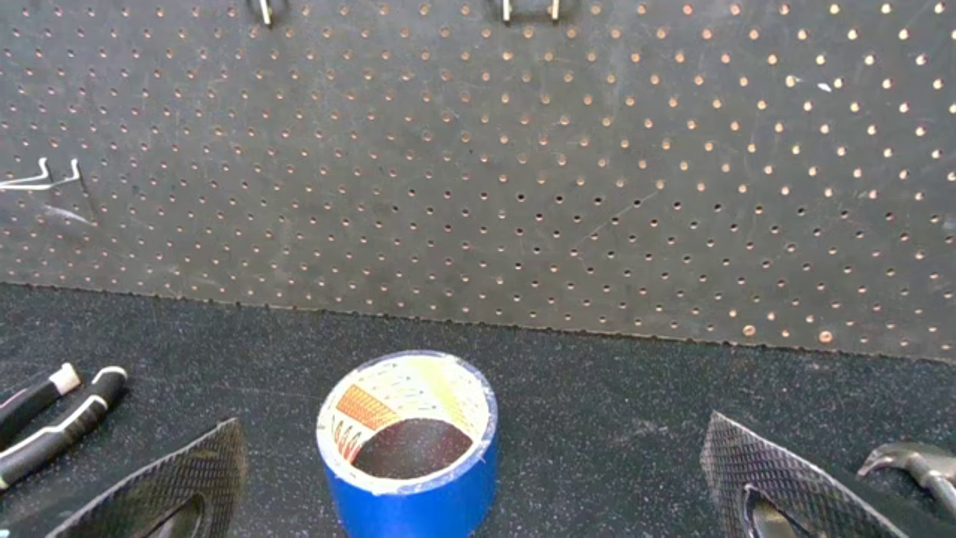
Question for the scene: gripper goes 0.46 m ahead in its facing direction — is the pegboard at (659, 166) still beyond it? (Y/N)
N
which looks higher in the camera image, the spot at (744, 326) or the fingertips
the spot at (744, 326)
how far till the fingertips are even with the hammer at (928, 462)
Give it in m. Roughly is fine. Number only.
0.11
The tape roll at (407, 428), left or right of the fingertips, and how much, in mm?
left 44
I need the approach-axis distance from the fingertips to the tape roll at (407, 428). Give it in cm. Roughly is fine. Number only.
14
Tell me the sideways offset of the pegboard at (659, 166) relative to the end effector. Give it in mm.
right 112
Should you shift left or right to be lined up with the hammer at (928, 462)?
right
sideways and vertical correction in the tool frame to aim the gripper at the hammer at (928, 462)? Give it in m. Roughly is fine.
right 0.24, down 0.14
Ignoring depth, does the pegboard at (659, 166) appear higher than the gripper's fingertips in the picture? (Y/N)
Y
